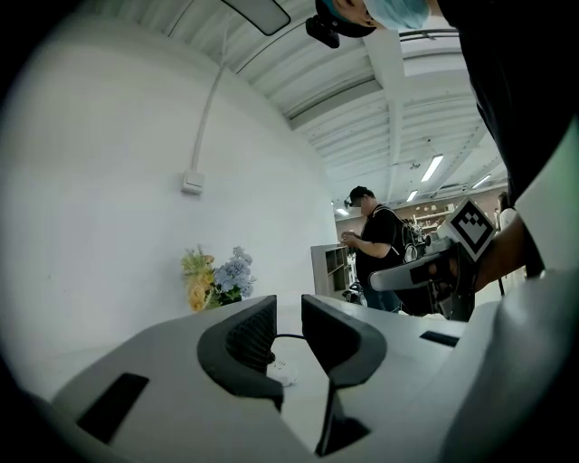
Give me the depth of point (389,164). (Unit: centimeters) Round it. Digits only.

247

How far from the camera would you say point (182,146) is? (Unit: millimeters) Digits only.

469

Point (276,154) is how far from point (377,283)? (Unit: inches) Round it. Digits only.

48

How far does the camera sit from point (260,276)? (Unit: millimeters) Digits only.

742

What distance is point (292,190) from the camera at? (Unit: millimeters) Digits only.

1237

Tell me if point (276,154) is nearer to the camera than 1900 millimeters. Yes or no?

yes

